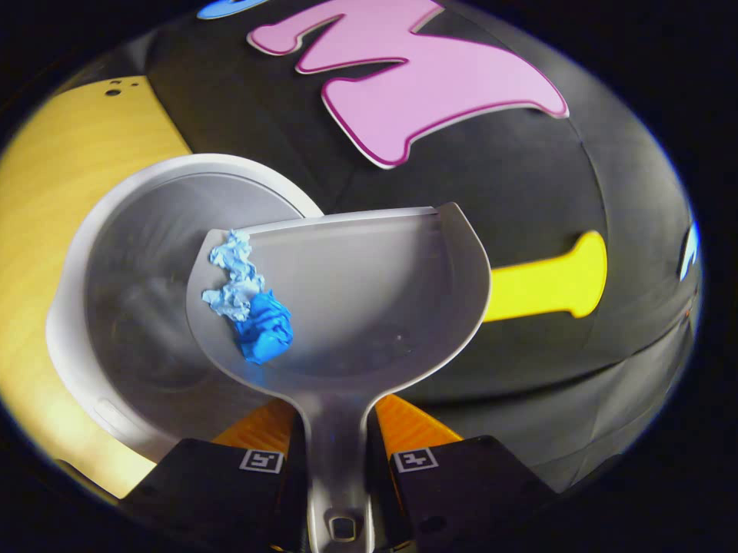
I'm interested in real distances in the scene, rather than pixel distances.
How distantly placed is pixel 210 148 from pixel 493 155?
0.39m

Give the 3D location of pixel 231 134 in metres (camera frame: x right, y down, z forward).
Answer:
(-0.183, -0.233, 0.252)

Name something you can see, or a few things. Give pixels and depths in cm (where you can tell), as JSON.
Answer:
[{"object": "grey dustpan", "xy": [368, 307], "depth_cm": 16.8}, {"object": "open bin", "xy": [91, 253]}]

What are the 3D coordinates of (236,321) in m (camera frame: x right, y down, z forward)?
(-0.090, 0.035, 0.147)

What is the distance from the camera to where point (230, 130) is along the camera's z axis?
0.25 metres

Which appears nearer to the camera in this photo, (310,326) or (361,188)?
(310,326)

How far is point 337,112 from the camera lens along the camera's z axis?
8.56 inches

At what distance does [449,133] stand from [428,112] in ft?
0.11

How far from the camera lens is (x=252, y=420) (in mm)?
86

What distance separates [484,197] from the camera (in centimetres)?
25.5

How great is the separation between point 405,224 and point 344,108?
0.18m

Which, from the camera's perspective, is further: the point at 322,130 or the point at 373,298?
the point at 322,130

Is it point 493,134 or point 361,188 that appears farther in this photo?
point 361,188

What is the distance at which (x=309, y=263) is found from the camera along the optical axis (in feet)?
0.58

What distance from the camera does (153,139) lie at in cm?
23.4

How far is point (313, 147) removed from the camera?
256 millimetres

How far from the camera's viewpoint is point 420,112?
0.21m

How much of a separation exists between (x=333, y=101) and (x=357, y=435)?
32.8 cm
